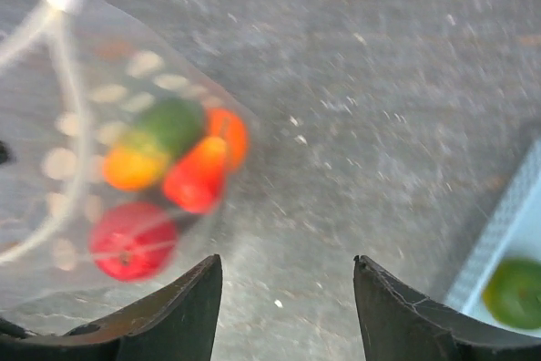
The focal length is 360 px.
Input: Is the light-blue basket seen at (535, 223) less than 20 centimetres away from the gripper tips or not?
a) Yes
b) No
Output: b)
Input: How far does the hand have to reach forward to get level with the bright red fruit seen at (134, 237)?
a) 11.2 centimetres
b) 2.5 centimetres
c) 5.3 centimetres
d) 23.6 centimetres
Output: a)
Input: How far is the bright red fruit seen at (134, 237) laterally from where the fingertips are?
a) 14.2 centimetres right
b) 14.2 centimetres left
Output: b)
